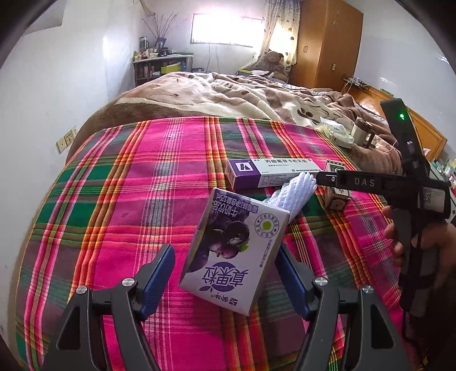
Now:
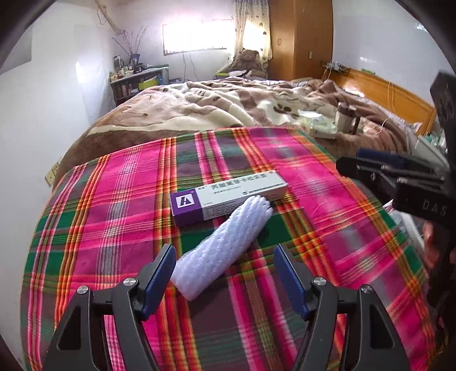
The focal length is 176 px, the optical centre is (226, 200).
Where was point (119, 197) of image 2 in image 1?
[166, 158]
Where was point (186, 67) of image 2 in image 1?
[210, 59]
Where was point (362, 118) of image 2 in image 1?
[375, 135]
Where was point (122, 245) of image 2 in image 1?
[175, 199]
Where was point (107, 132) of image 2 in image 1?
[139, 104]
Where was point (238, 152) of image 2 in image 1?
[278, 140]
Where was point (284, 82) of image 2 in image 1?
[305, 89]
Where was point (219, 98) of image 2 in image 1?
[247, 93]
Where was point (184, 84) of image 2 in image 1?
[210, 74]
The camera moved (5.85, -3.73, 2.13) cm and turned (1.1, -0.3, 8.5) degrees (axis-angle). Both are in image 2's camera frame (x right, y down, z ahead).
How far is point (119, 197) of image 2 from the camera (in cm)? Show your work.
In image 1: (166, 158)
Lens distortion: too large to triangulate
Estimated depth ≈ 21.2 cm
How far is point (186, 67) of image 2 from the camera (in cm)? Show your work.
In image 1: (210, 59)
Lens distortion: too large to triangulate
Estimated depth ≈ 186.3 cm
